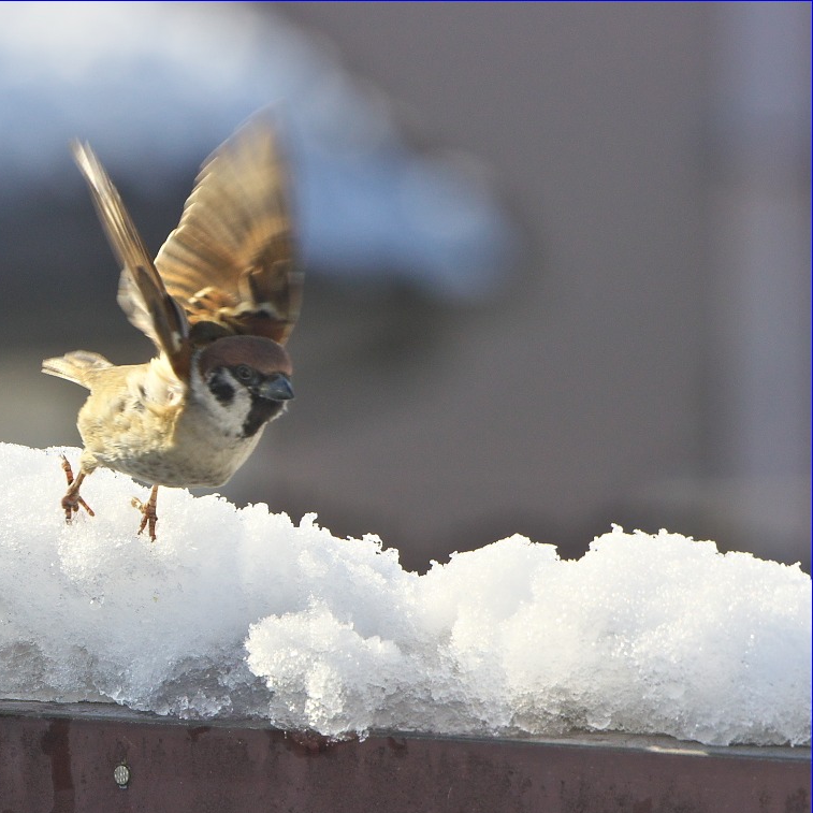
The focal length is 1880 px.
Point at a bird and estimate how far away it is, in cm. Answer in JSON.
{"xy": [192, 328], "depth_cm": 50.4}
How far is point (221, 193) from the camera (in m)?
0.51
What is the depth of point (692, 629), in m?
0.39
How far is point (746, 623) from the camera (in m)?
0.39
